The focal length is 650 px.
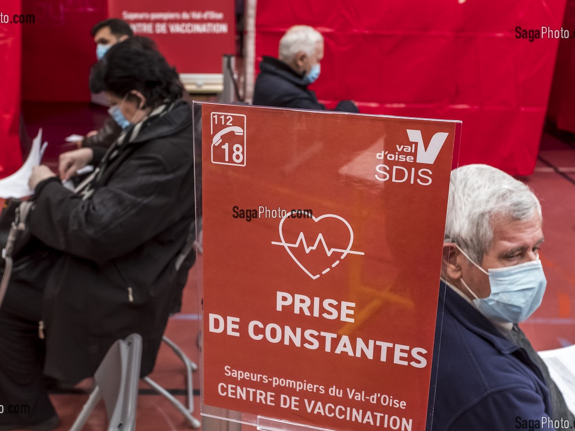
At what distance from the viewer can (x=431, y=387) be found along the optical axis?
32.3 inches

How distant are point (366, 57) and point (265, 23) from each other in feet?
2.83

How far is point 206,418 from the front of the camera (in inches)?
38.5

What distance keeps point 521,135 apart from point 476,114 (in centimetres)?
42

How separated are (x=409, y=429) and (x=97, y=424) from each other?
2.03 m

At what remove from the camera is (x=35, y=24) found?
270 inches

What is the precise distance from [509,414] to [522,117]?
462 centimetres

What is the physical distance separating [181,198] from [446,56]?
11.9 feet

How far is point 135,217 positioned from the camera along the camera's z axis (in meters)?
2.16

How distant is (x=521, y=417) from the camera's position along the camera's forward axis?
3.94 feet

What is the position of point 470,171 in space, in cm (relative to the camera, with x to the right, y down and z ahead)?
(38, -9, 137)

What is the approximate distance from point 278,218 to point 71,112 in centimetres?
668

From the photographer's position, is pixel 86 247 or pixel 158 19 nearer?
pixel 86 247

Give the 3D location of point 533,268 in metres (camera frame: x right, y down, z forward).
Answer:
(0.52, 0.11, 1.40)

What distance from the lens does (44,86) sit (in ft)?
23.8

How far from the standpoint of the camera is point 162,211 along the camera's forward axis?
2.21 metres

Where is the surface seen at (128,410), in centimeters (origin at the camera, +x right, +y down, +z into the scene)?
(-30, 37, 123)

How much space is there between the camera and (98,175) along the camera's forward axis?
2394mm

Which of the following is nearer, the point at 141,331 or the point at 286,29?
the point at 141,331

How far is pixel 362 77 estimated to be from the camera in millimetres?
5365

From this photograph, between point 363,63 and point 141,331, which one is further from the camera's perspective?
point 363,63

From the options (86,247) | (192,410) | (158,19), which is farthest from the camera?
(158,19)

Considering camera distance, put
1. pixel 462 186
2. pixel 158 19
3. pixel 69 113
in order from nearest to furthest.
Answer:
pixel 462 186 < pixel 158 19 < pixel 69 113
